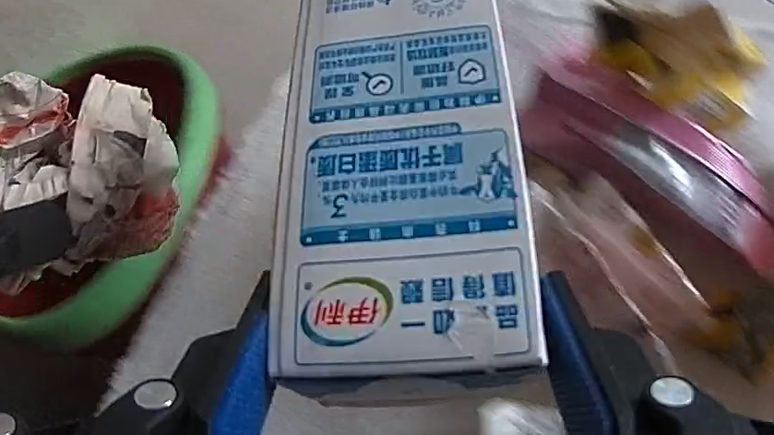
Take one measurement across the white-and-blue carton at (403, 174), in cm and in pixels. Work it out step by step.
Real size ~ 4.9 cm
Opposite edges: (279, 187), (522, 162)
Apparent size = sqrt((522 - 279)**2 + (187 - 162)**2) = 244 px
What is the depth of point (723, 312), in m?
0.21
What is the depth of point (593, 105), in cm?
23.8
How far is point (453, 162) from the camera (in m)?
0.11
